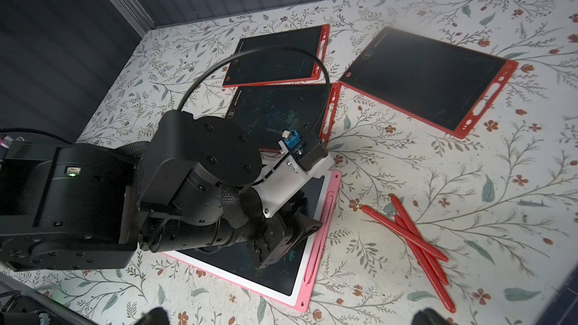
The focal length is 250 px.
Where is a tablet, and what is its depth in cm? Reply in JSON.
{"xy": [441, 82], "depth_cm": 38.6}
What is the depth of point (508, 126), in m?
0.331
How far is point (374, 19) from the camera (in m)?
0.496
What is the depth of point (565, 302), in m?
0.238
